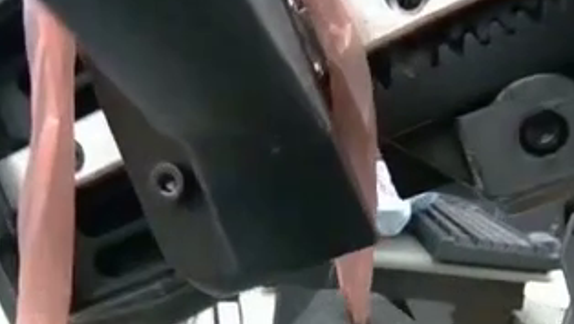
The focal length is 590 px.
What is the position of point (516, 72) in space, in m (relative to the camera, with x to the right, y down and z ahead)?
(0.035, -0.013, 0.090)

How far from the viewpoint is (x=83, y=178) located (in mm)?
98

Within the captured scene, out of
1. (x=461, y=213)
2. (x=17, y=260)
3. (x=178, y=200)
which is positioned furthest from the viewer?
(x=461, y=213)

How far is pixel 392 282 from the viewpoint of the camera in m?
0.72

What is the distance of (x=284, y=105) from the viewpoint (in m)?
0.07

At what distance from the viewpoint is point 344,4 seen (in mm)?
88

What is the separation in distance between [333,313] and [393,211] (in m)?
0.70

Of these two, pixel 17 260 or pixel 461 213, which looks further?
pixel 461 213

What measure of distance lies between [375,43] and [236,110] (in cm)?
3.1

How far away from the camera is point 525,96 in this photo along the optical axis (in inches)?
3.60

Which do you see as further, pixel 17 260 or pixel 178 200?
pixel 17 260

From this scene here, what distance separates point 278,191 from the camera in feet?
0.24

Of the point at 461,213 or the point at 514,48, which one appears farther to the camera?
the point at 461,213

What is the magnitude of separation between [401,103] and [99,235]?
55 millimetres

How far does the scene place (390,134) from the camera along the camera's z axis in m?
0.10

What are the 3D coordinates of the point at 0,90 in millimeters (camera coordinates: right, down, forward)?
(-54, -13, 114)

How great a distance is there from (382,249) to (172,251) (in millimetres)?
676

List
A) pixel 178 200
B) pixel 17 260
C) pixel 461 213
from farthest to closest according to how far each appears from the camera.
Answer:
pixel 461 213 → pixel 17 260 → pixel 178 200

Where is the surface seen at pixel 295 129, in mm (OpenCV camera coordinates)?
(1, -4, 69)

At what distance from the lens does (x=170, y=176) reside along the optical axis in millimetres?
81

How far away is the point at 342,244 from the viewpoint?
0.248ft

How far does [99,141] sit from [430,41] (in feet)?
0.18

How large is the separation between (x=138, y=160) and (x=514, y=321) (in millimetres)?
751
